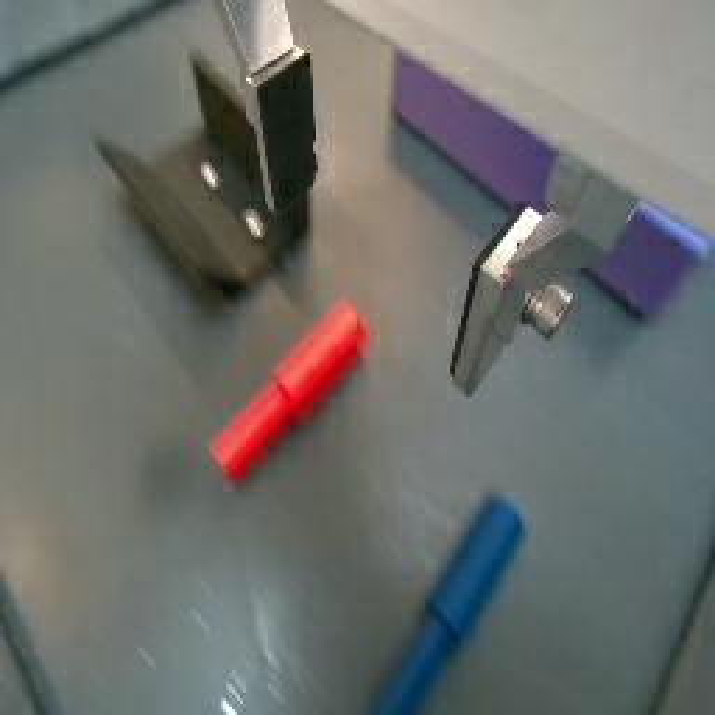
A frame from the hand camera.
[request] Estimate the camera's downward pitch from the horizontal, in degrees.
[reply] 58
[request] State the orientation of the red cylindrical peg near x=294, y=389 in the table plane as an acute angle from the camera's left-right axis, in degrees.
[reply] 44
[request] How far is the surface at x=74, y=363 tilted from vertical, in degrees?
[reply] 90
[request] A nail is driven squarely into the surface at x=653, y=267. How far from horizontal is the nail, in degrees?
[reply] 1
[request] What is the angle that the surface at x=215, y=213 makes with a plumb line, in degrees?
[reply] 89
